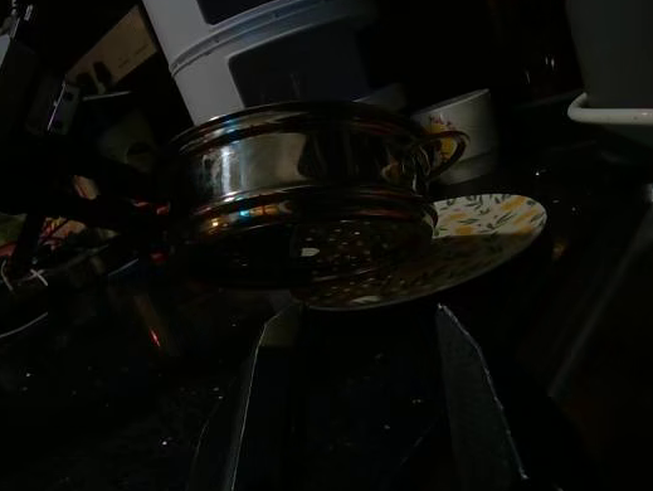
Prompt: Between point (318, 458) and point (296, 3), what's closest to the camera? Tell me briefly.
Response: Point (318, 458), by the look of it.

Prompt: So how far away from us is point (503, 476) in this picture? Answer in a sentence.
Response: Its depth is about 0.070 m.

Prompt: Which is the closer of the two, point (258, 204) or point (235, 87)? Tell me briefly.
Response: Point (258, 204), I think.

Prompt: Tell me if point (283, 147) is nearer to the camera than 0.4 m. Answer yes or no.
Response: Yes.

Prompt: Looking at this photo, what's the depth of point (176, 479)? Tell me briefly.
Response: 0.214 m from the camera.

Prompt: Point (318, 458) and point (235, 87): distance? Answer in a sentence.
Response: My estimate is 0.376 m.

Prompt: What is the true 3D distance from point (283, 147) to point (503, 476)? Tell me briefly.
Response: Estimated: 0.192 m.

